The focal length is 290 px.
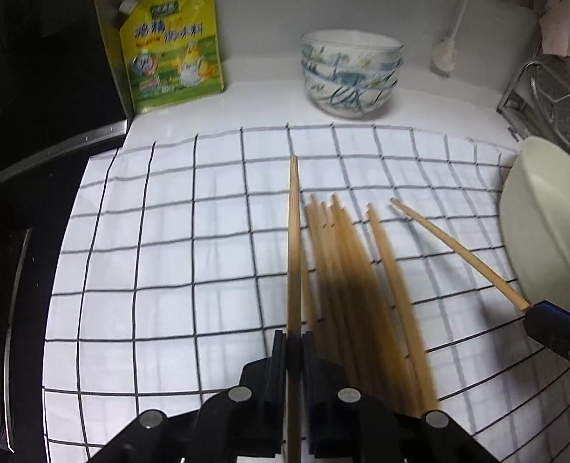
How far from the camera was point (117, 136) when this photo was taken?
1.005 feet

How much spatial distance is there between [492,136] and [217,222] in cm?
46.0

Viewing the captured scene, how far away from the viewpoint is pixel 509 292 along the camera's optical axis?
0.420ft

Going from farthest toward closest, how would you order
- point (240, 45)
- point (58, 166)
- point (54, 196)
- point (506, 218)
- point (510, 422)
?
point (240, 45) → point (58, 166) → point (54, 196) → point (506, 218) → point (510, 422)

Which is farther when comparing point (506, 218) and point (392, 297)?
point (506, 218)

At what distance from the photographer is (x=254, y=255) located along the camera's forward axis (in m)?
0.216

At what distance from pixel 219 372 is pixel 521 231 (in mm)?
285

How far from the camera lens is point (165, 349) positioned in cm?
17.1

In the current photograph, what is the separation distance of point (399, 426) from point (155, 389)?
0.159m

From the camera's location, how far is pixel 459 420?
0.146 metres

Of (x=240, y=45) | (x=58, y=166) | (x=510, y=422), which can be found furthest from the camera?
(x=240, y=45)

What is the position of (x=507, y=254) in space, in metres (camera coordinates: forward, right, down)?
(0.234, 0.235, 0.016)

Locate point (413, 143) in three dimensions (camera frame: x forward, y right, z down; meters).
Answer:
(0.293, 0.145, -0.104)

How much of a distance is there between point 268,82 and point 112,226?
294 millimetres

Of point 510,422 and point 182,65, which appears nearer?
point 510,422

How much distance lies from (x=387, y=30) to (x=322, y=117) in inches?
7.78

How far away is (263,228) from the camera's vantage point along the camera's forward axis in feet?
0.755

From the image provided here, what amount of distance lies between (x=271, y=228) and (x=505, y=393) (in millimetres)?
247

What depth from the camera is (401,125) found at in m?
0.341

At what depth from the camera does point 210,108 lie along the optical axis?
1.107ft

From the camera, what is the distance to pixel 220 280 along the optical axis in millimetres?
203

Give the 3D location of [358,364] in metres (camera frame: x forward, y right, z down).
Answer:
(0.170, 0.049, 0.088)
